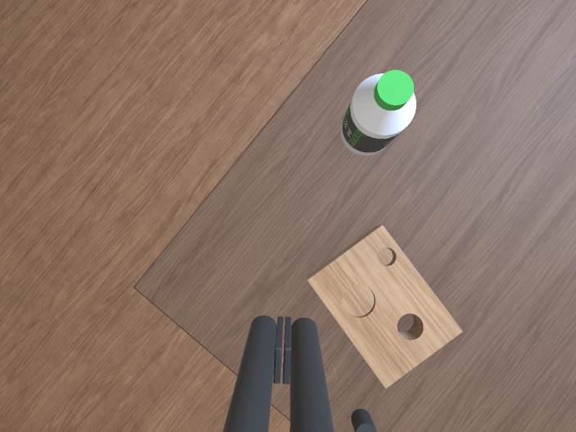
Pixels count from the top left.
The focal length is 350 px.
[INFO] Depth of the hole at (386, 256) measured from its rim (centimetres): 1.3 centimeters
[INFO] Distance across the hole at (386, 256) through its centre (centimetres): 1.9 centimeters
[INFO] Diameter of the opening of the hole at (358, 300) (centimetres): 3.5 centimeters
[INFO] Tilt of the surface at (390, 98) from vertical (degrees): 89°
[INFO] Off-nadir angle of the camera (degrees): 3°
